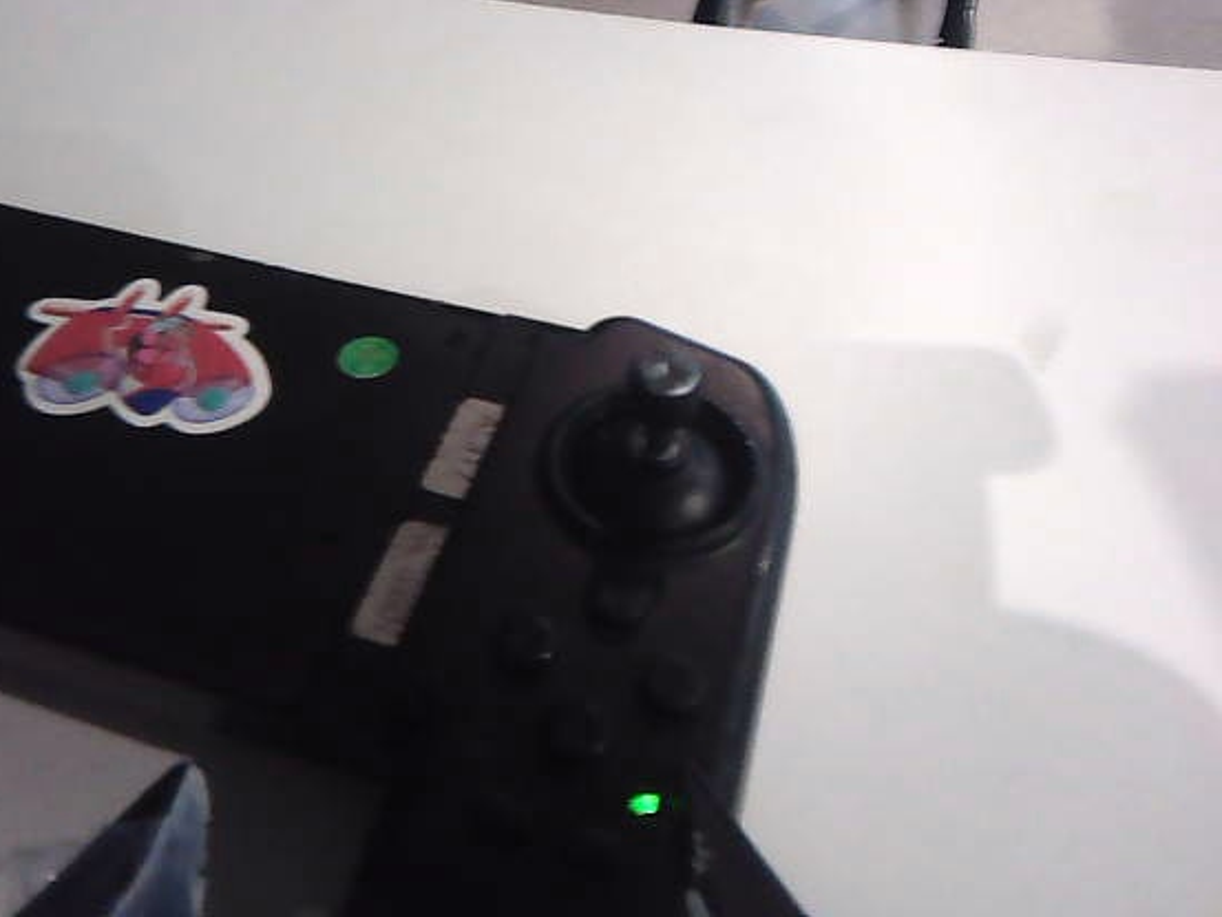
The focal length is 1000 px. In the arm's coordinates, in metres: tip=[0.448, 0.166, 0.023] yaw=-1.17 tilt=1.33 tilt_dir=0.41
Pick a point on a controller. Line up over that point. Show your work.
Controller: pixel (454, 553)
Where the gripper would land: (451, 854)
Error right in the picture ≈ -0.003 m
Error up in the picture ≈ 0.040 m
Picture right, in the arm's axes = (cos(yaw), sin(yaw)) = (cos(-1.17), sin(-1.17)) = (0.390, -0.921)
Picture up, in the arm's axes = (-sin(yaw), cos(yaw)) = (0.921, 0.390)
Move = error right * picture right + error up * picture up = -0.003 * (0.390, -0.921) + 0.040 * (0.921, 0.390) = (0.036, 0.018) m
Goal = tip + move = (0.448, 0.166) + (0.036, 0.018) = (0.484, 0.184) m
Distance to move = sqrt(0.036^2 + 0.018^2) = 0.040 m
Lined up before moving (within 0.02 m)? 0.040 >= 0.02, so no
